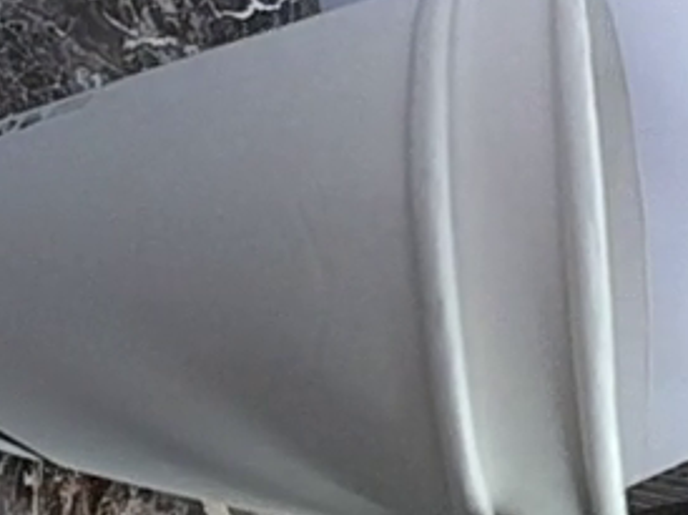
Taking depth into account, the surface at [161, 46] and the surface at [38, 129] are 10.3 inches apart.
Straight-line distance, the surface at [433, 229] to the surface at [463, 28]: 0.9 inches.
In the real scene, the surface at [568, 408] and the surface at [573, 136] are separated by 1.1 inches, point to point.
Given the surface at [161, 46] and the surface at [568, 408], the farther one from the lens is the surface at [161, 46].
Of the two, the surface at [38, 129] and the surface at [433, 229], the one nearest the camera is the surface at [433, 229].
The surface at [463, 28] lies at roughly 3.6 inches from the camera.
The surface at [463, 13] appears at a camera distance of 3.6 inches.
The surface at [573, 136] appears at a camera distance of 3.2 inches.
